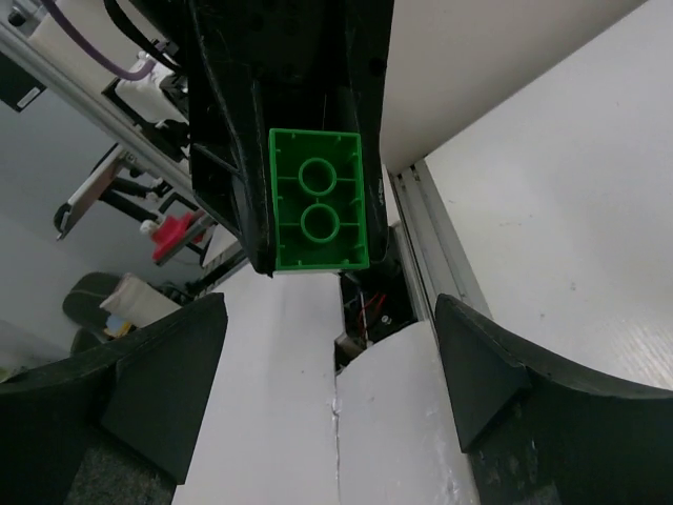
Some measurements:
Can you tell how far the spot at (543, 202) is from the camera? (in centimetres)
Around 48.8cm.
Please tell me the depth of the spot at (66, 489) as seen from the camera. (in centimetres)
I'd say 7.0cm.
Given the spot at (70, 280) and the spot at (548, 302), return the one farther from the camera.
The spot at (70, 280) is more distant.
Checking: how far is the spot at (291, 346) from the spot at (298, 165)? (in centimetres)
The distance is about 53.7cm.
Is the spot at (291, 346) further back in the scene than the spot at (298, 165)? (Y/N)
Y
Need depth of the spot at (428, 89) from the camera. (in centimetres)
The depth is 71.0cm.
